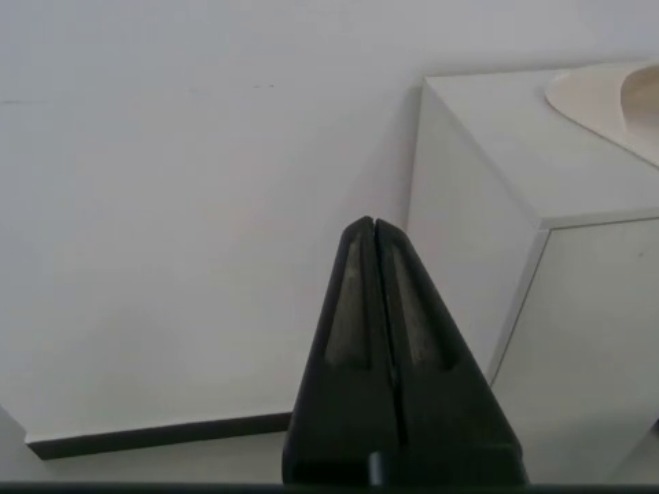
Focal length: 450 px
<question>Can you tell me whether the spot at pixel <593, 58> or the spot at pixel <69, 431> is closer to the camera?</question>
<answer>spot at pixel <593, 58></answer>
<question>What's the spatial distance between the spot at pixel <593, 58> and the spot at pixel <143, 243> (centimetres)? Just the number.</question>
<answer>58.8</answer>
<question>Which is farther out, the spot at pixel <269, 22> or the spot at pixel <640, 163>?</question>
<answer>spot at pixel <269, 22></answer>
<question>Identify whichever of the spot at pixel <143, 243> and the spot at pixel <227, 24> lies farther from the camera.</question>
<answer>spot at pixel <143, 243></answer>
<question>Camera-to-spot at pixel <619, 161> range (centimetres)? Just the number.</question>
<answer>38.3</answer>
